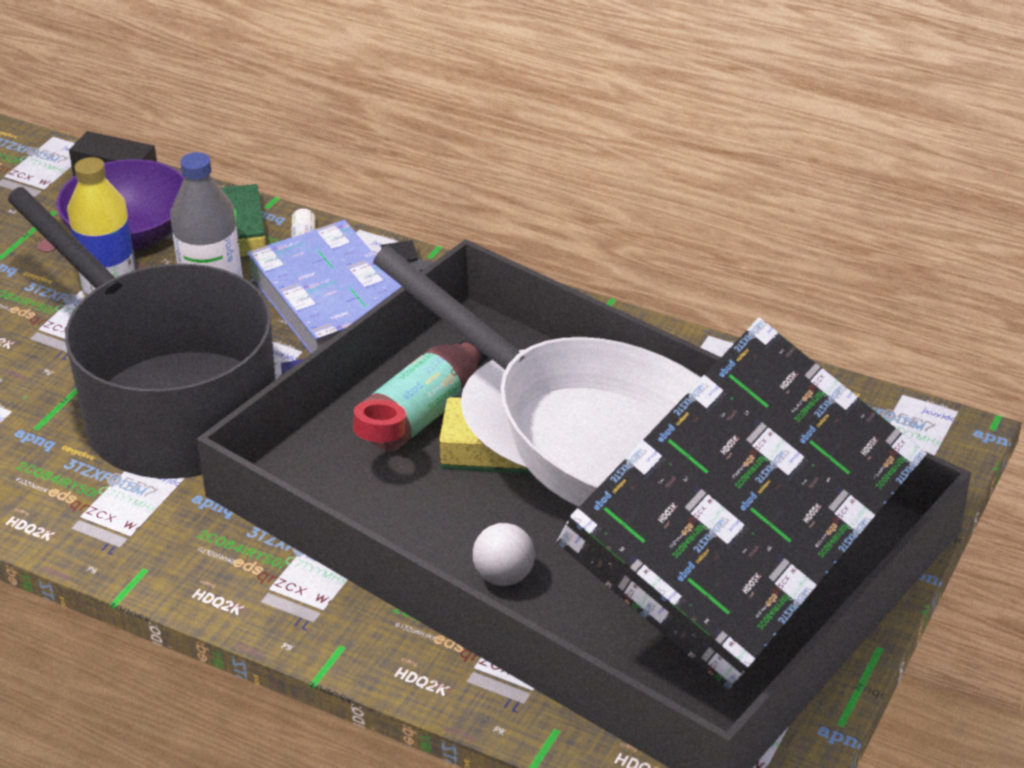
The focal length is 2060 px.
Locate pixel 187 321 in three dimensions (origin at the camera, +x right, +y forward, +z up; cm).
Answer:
(-33.5, 212.4, 6.5)

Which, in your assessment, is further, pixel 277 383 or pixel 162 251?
pixel 162 251

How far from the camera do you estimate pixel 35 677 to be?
2.889 m

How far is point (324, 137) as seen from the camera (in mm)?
2784

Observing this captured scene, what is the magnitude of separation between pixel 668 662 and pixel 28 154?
1.085 meters

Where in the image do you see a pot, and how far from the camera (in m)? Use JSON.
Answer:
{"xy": [158, 351], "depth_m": 2.141}

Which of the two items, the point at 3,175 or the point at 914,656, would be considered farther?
the point at 914,656

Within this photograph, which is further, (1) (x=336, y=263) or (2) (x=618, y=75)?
(2) (x=618, y=75)

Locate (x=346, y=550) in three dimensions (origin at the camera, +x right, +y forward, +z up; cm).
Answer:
(-15.1, 187.2, -15.2)

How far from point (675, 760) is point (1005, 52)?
36.74 inches

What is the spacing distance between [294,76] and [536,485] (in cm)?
96.3

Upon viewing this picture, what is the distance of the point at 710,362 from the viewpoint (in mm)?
2024

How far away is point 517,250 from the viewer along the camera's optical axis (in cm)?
273.9

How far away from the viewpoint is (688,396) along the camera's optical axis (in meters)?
1.789

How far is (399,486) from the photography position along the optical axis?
6.527ft

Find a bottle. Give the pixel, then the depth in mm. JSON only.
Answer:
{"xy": [429, 386], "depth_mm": 2023}

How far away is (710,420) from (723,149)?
2.524ft

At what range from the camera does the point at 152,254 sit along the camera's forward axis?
2.288 m

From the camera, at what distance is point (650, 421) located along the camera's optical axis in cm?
196.7
